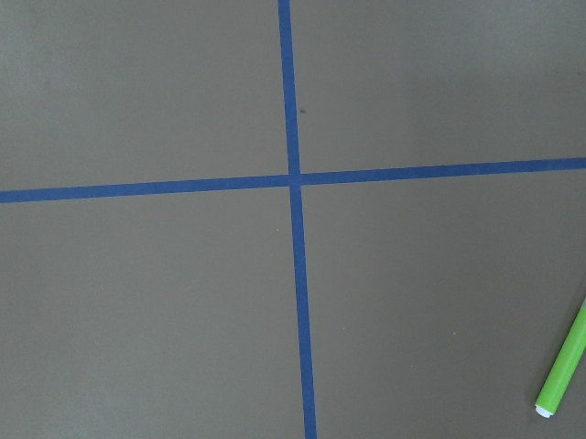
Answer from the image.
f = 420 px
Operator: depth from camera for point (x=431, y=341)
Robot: 14.7 in
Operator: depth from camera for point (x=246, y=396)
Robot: 14.5 in
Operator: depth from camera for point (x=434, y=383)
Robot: 14.7 in
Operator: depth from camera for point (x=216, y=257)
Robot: 14.6 in
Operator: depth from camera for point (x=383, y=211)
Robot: 14.7 in
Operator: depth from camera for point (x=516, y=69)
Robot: 14.8 in
